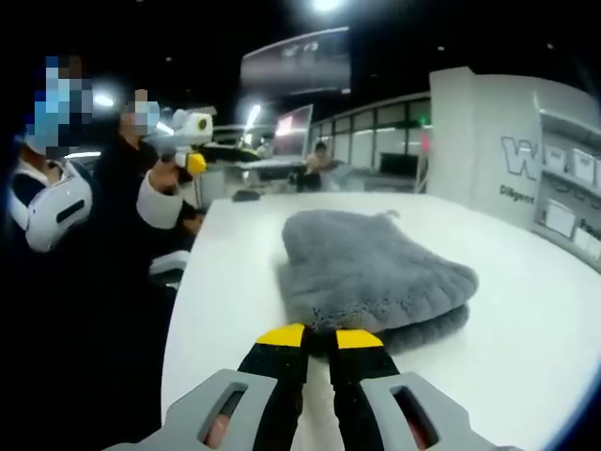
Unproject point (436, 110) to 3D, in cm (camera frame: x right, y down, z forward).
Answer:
(171.6, -171.4, 198.9)

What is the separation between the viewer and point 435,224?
494 mm

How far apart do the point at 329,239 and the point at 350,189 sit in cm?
233.1

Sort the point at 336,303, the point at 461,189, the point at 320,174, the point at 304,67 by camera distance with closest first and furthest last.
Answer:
the point at 336,303, the point at 304,67, the point at 461,189, the point at 320,174

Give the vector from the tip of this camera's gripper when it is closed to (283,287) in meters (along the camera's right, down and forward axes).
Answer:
(-0.045, 0.006, 0.093)

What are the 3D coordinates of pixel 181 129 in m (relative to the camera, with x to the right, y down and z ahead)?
(-0.251, -0.199, 0.281)

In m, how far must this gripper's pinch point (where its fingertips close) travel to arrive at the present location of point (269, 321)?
0.069

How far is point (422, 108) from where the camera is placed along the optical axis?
8.963ft

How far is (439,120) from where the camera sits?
200.4 centimetres

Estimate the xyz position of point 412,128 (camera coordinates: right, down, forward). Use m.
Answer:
(1.893, -1.996, 3.064)

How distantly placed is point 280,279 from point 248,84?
1019 millimetres

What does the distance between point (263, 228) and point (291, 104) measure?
2.190 feet

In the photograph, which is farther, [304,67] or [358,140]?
[358,140]

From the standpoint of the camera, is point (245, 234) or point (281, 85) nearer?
point (245, 234)

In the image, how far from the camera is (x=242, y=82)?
0.778m

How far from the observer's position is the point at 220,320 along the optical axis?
0.159 m

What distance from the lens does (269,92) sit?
0.740 m

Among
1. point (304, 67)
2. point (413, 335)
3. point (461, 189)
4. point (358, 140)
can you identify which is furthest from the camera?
point (358, 140)

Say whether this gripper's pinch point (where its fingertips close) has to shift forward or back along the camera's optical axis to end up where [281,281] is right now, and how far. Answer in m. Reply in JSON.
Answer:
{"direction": "forward", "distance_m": 0.103}

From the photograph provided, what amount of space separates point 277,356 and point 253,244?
10.71 inches

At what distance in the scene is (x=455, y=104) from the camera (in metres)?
1.692

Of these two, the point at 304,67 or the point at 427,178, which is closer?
the point at 304,67

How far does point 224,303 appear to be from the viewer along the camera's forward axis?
184 millimetres

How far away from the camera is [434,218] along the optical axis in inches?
21.93

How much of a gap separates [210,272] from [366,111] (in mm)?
5008

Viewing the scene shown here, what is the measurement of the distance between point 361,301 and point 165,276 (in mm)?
510

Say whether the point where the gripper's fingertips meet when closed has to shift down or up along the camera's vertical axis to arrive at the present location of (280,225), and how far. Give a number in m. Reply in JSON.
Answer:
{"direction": "up", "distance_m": 0.071}
